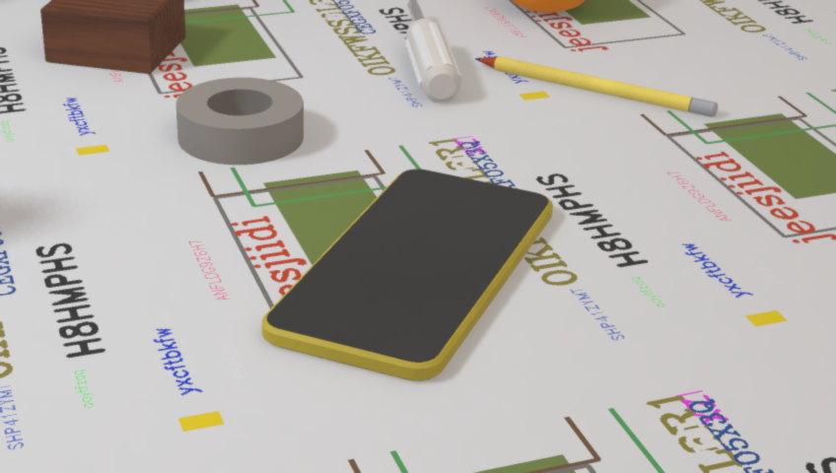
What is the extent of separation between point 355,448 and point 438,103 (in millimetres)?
300

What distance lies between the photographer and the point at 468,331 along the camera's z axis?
598 millimetres

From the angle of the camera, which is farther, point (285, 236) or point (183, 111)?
point (183, 111)

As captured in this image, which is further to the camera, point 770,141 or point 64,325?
point 770,141

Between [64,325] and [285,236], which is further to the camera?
[285,236]

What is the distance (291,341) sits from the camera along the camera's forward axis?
1.915 ft

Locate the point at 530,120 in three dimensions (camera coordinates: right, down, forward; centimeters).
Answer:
(5.8, -5.9, 78.1)

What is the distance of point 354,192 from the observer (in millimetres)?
705

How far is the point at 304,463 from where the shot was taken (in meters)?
0.526

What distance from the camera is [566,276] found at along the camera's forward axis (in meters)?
0.643

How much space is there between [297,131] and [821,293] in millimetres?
260

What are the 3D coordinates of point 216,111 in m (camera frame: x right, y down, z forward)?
(-0.100, -0.062, 0.757)

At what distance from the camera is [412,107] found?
2.593 ft

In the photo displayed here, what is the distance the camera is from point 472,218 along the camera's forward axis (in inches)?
26.33

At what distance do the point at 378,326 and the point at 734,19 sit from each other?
422 mm

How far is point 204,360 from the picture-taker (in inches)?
22.84

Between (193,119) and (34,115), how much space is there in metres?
0.098
